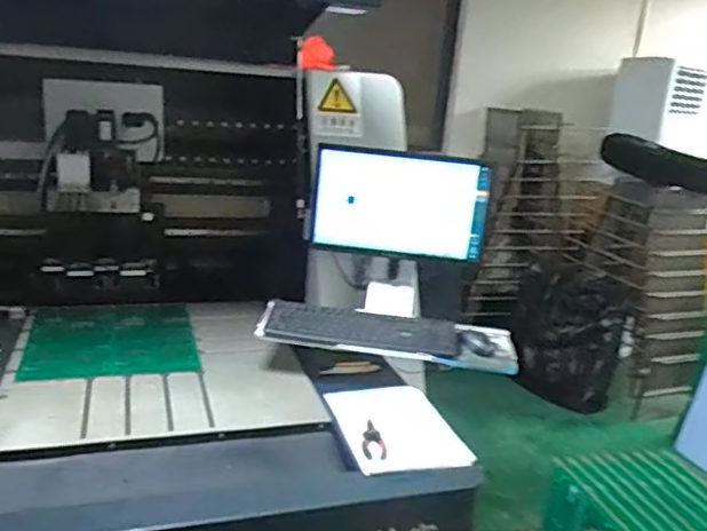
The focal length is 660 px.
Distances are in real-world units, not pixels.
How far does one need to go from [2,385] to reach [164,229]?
0.765 meters

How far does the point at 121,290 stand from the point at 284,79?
33.17 inches

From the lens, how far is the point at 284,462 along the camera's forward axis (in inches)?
49.59

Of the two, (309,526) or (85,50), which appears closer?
(309,526)

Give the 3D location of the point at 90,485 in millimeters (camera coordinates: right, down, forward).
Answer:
(-448, 376, 1132)

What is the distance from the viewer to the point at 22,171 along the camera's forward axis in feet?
7.240

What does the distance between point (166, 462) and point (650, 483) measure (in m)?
0.871

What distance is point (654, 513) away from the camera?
3.525 feet

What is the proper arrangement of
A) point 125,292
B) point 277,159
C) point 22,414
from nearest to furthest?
point 22,414
point 125,292
point 277,159

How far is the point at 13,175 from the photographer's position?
85.16 inches

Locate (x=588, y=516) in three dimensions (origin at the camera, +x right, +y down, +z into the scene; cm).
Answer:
(38.8, 41.4, 109.4)

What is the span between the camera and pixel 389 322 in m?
1.638

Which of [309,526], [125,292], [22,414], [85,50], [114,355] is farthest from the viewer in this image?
[125,292]

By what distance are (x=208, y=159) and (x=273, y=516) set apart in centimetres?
135.1

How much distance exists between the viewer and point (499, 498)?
2.506 metres

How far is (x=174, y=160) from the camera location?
6.865ft

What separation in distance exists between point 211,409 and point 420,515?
1.622 feet

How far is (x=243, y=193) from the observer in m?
2.211

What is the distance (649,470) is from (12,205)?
198.2cm

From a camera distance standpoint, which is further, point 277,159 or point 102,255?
point 277,159

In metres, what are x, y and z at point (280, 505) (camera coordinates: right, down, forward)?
(-0.126, 0.416, 1.150)

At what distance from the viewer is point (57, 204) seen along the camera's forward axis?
1.850 meters

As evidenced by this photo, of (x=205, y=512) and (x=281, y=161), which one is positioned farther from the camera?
(x=281, y=161)
